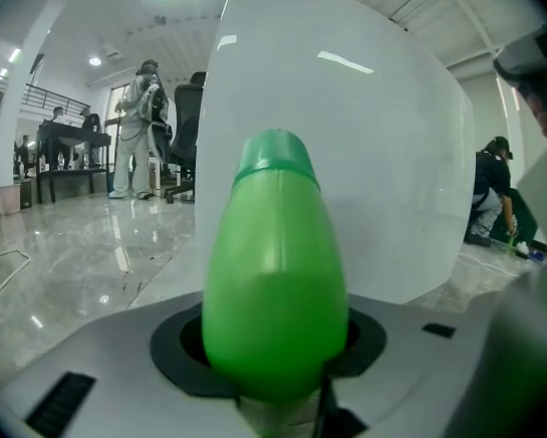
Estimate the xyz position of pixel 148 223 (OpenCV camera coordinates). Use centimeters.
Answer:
(-63.6, 3.1, 63.3)

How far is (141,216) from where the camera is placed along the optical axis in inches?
28.49

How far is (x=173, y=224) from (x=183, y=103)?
103.8cm

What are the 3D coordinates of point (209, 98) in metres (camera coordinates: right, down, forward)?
(-0.072, -0.135, 0.133)

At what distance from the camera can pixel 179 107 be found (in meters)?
0.931

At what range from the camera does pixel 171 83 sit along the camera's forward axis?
9.015 feet

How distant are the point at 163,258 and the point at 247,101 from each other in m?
0.440

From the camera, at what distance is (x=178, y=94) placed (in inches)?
34.43

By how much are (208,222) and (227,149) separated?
8.3cm

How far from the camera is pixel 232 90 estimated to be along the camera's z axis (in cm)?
13.2

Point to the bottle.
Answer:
[273,274]

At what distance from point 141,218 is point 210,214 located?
0.872 m

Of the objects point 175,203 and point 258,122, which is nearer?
point 258,122

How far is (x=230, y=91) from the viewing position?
5.19 inches

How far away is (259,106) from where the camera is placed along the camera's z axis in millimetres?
138

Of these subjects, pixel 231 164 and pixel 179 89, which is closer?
pixel 231 164

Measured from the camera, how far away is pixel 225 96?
5.24 inches

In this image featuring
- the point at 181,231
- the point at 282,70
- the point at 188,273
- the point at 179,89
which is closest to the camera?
the point at 282,70
